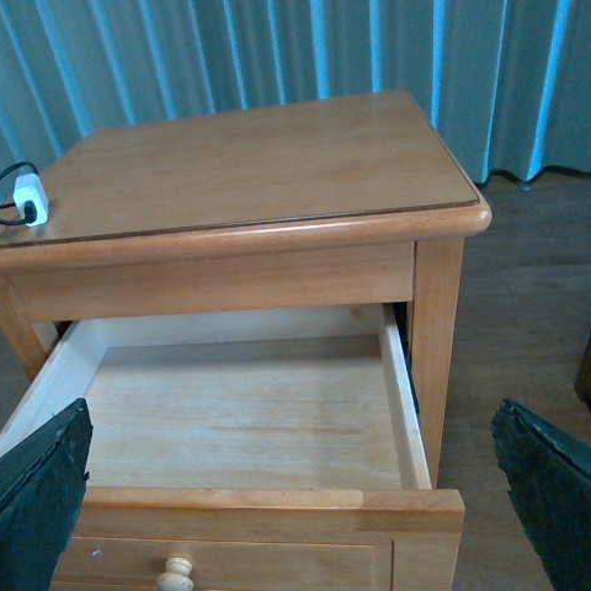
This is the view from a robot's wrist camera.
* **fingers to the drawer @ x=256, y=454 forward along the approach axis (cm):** 23.7
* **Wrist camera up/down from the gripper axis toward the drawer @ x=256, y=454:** down
